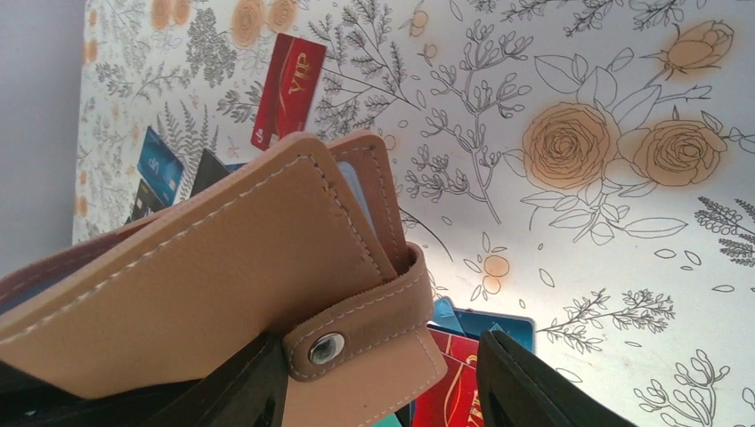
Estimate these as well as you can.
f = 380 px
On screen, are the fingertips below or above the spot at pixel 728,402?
The fingertips appear above the spot at pixel 728,402 in the picture.
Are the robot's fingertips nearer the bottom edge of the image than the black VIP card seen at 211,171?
Yes.
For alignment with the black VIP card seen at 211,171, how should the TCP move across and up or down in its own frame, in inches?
To center the black VIP card seen at 211,171 on the tool axis, the gripper moves 6.1 inches to the left and 1.4 inches down.
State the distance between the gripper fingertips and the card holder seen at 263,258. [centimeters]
Around 4.0 centimeters to the card holder seen at 263,258.
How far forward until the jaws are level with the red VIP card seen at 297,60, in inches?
Approximately 8.5 inches.
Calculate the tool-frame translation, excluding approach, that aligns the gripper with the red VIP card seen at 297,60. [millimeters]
The alignment correction needed for the red VIP card seen at 297,60 in the gripper's own frame is 65 millimeters to the left and 56 millimeters up.
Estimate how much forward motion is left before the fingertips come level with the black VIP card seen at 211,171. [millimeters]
Roughly 241 millimeters.
